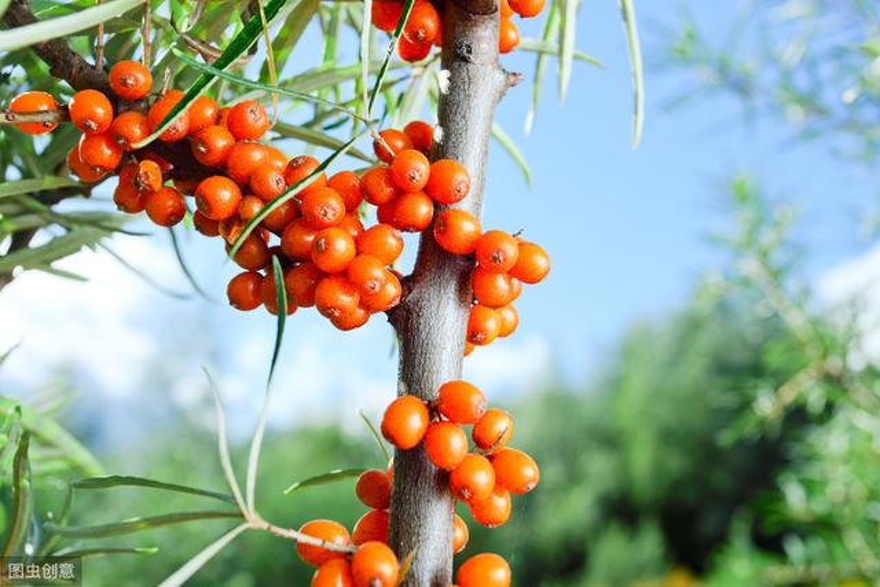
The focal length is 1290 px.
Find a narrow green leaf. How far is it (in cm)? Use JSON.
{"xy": [139, 524], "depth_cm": 20.6}
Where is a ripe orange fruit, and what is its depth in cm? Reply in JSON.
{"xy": [404, 422], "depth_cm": 19.9}
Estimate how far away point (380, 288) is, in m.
0.205
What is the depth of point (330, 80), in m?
0.260
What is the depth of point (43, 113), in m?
0.215
